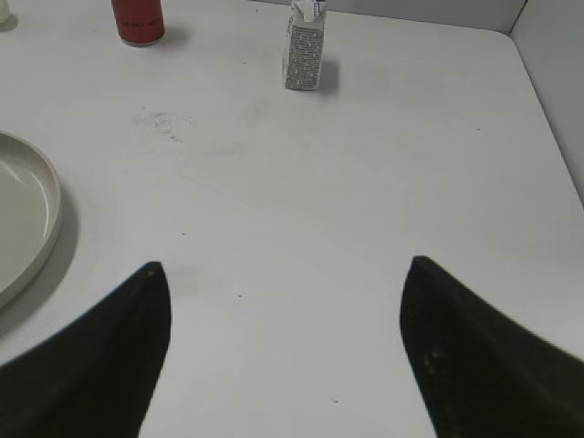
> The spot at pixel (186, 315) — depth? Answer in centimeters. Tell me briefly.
The camera is separated from the spot at pixel (186, 315) by 33.8 cm.
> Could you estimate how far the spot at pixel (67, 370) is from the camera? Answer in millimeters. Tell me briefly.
Looking through the camera, the spot at pixel (67, 370) is about 71 mm away.
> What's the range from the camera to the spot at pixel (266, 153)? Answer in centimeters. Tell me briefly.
The spot at pixel (266, 153) lies at roughly 44.7 cm from the camera.
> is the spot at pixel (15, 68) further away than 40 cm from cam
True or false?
true
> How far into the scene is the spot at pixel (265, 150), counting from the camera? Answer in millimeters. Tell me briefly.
The spot at pixel (265, 150) appears at a camera distance of 451 mm.
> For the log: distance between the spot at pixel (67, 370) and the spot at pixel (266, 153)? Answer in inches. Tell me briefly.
Going straight from the spot at pixel (67, 370) to the spot at pixel (266, 153) covers 15.1 in.
